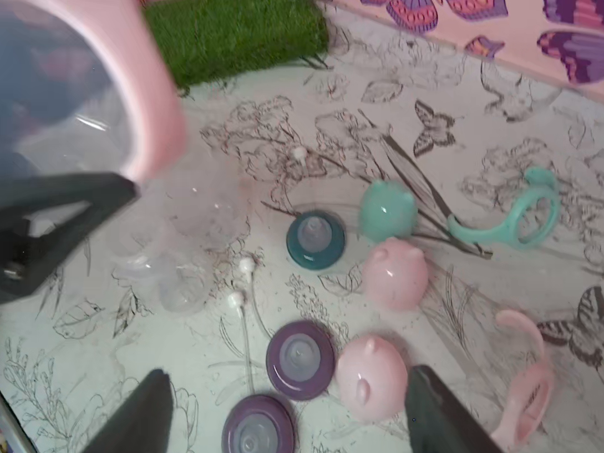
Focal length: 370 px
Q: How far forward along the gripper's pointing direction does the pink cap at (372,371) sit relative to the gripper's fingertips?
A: 6.4 inches
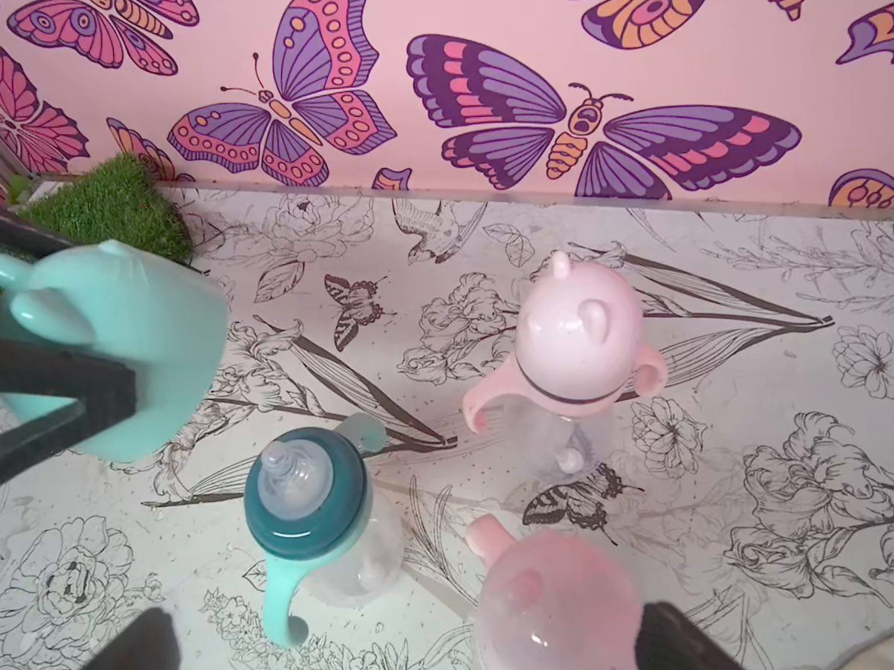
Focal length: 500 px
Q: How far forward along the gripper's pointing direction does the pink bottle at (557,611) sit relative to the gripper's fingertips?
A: 2.3 inches
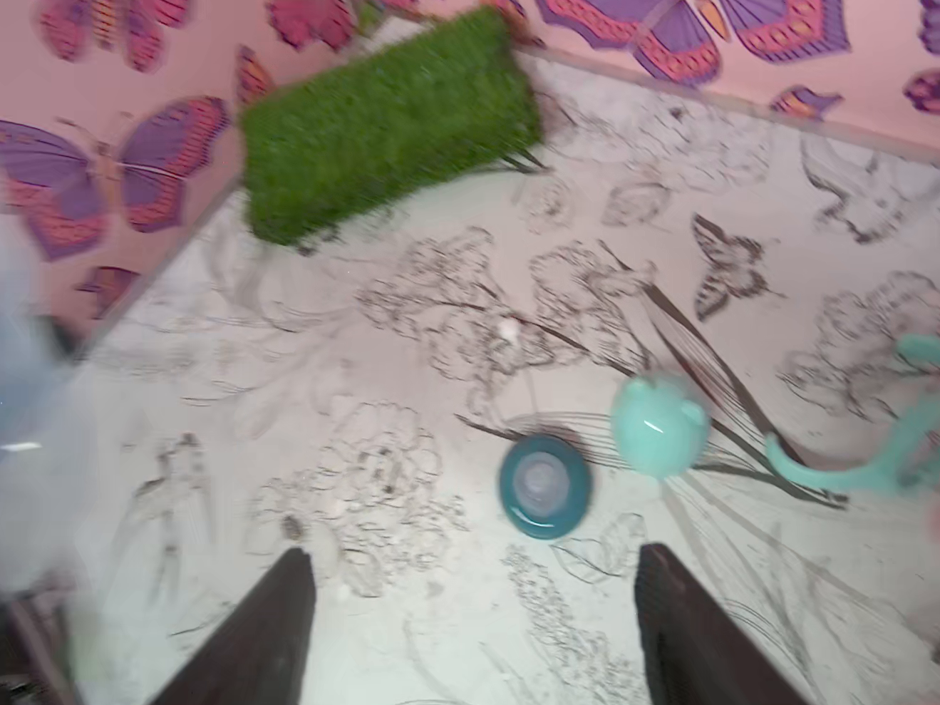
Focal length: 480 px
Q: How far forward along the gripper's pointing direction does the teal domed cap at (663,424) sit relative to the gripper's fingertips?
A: 7.4 inches
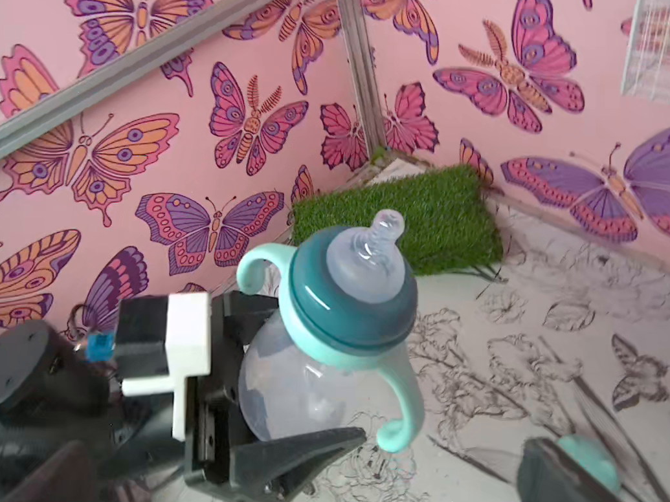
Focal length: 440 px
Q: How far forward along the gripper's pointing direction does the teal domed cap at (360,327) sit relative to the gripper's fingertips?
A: 3.5 inches
